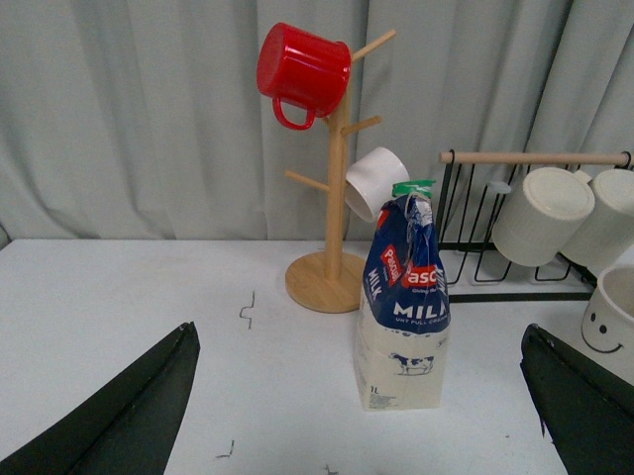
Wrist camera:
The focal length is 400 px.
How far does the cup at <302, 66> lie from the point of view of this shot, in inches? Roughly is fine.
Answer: That's 14 inches.
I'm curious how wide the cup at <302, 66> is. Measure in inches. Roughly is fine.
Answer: Maybe 3 inches.
